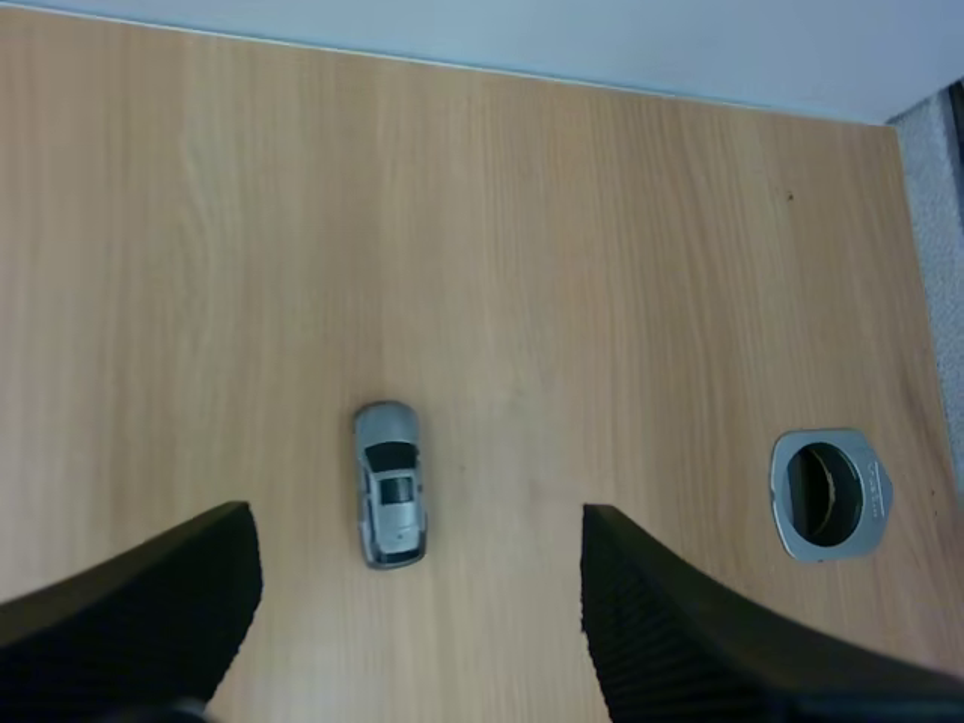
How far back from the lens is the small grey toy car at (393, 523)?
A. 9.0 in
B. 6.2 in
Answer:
A. 9.0 in
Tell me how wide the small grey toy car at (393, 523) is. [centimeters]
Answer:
2.4 cm.
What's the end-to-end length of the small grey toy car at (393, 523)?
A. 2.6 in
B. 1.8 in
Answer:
A. 2.6 in
